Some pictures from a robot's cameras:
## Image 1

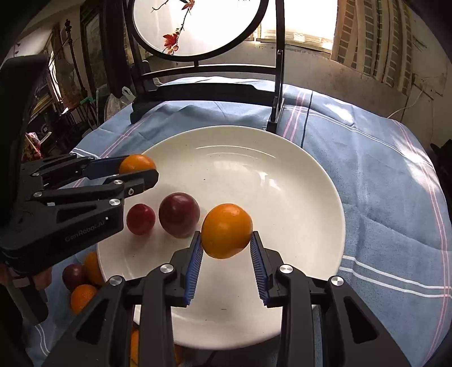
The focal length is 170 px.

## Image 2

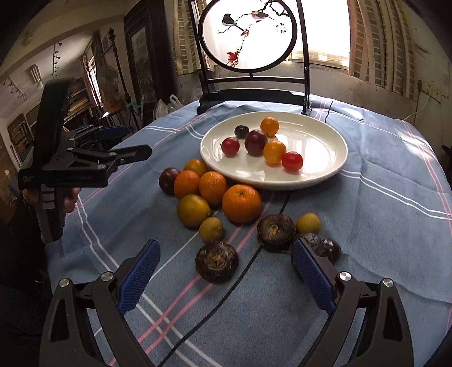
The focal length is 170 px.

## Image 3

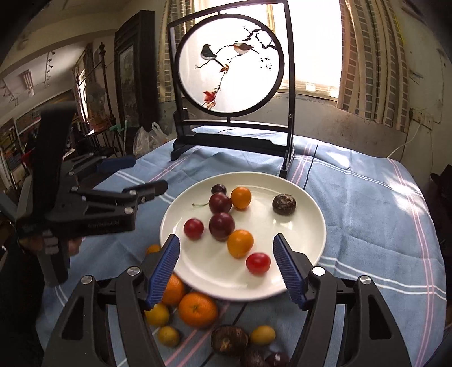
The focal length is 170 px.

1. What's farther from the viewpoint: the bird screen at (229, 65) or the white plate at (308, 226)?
The bird screen.
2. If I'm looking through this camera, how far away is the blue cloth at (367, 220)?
258 millimetres.
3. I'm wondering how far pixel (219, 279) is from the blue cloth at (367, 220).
299 millimetres.
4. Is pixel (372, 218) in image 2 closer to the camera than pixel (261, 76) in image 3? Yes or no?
Yes.
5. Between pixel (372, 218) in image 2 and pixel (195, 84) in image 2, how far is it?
1547 millimetres.
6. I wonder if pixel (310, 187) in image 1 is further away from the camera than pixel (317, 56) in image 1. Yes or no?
No.
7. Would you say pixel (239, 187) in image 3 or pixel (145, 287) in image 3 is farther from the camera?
Pixel (239, 187) in image 3.
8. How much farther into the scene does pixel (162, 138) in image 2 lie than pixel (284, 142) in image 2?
113 millimetres.
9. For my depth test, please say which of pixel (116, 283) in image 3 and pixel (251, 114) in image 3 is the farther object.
Pixel (251, 114) in image 3.
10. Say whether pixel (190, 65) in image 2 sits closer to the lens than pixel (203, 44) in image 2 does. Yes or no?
No.
